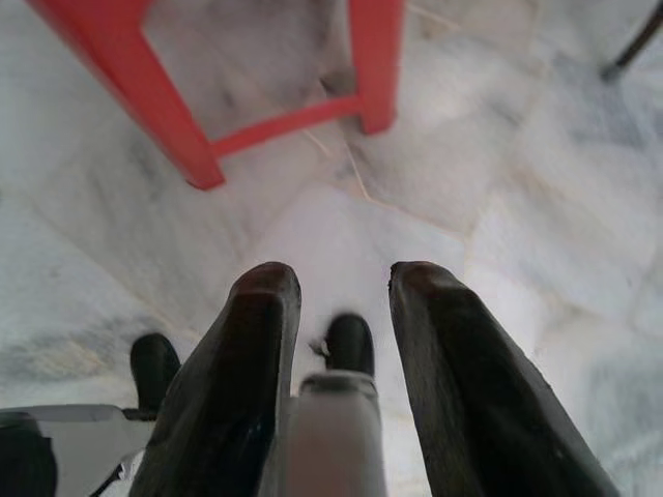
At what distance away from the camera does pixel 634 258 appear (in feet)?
2.13

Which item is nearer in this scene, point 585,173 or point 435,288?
point 435,288

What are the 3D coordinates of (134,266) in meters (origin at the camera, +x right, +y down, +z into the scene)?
(-0.310, 0.037, 0.655)

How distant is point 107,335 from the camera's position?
65.3cm

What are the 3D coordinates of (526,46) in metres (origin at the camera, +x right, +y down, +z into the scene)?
(0.311, -0.314, 0.665)

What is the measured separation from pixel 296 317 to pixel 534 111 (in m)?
0.70

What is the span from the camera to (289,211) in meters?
0.66

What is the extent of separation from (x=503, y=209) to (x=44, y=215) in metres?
0.72

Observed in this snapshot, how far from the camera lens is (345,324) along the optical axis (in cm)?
64.3

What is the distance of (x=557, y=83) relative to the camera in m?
0.66

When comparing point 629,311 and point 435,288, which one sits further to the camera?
point 629,311

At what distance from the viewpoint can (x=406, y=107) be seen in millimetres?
661

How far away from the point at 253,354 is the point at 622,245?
2.456 ft

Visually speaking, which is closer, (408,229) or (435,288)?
(435,288)

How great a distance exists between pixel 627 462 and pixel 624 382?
11.8 cm

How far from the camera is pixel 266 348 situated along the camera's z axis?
0.06 m

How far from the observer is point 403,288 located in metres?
0.09

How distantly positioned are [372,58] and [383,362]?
0.43m

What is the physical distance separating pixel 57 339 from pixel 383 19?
654 mm

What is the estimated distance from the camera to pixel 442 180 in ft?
2.15

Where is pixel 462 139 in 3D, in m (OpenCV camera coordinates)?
(0.206, -0.164, 0.659)
